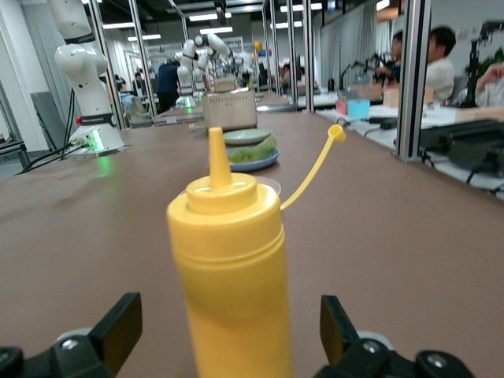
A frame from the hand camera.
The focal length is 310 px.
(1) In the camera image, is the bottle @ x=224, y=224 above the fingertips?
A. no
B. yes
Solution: B
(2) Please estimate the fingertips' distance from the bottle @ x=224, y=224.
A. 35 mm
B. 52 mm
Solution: B
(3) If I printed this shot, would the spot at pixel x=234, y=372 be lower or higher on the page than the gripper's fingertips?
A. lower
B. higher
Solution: A
